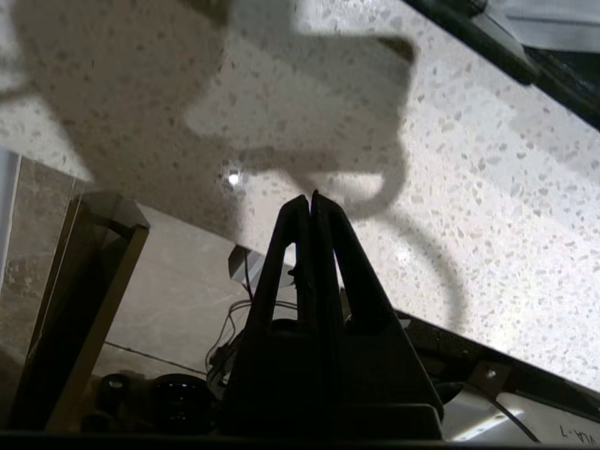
Q1. I need to know: is pixel [320, 55] over 10 cm from the camera?
A1. Yes.

Q2. I want to know how far pixel [203, 201] is from the camera. Use cm.
A2. 18.2 cm.

Q3. how far away is pixel [203, 201] from pixel [146, 160]
Use cm.
A3. 3.0 cm.

Q4. Pixel [545, 259]: less than 10 cm from camera?
A4. No.

Q5. camera distance: pixel [25, 260] less than pixel [217, 53]?
A5. No.

Q6. Using depth, how far is pixel [320, 55] from pixel [217, 53] in cm?
A6. 3.6 cm.

Q7. Need depth of pixel [592, 260] from the camera. Use cm.
A7. 21.6 cm.

